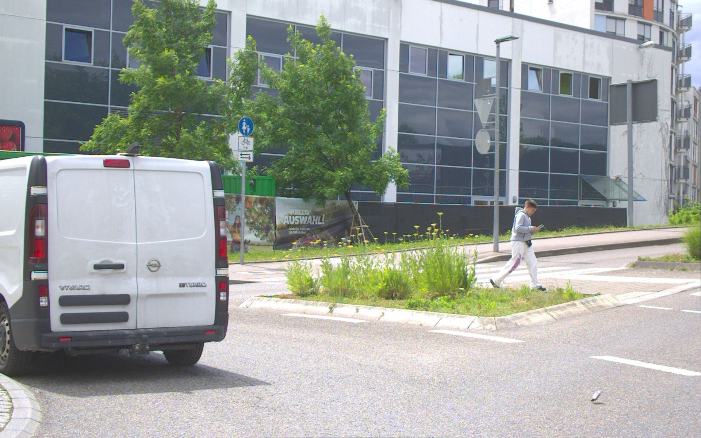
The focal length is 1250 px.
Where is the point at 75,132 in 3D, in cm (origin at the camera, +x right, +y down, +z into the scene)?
(-843, -252, 3870)

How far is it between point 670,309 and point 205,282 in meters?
9.27

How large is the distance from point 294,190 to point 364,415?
28534mm

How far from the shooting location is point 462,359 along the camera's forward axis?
41.3ft

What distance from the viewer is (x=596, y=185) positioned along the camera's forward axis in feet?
194

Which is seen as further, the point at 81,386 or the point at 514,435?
the point at 81,386

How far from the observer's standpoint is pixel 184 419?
8.82 m

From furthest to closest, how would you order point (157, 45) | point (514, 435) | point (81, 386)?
point (157, 45) > point (81, 386) > point (514, 435)

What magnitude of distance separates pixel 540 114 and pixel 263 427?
4828 centimetres

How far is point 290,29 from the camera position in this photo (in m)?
45.0

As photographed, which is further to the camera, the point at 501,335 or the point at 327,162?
the point at 327,162

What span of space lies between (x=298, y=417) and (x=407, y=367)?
320 cm

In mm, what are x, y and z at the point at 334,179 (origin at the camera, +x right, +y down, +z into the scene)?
(-381, -1035, 36507)

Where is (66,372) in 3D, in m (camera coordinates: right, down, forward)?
(-2.58, 1.43, 11.45)

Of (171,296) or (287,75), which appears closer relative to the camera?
(171,296)

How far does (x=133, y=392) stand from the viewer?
10123 millimetres

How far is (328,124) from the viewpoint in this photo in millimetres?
38046

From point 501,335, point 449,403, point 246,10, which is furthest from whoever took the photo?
point 246,10

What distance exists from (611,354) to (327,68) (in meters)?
25.3

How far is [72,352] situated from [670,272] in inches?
652

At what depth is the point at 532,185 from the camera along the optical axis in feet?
182

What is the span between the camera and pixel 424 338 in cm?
1460

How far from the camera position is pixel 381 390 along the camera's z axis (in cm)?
1056
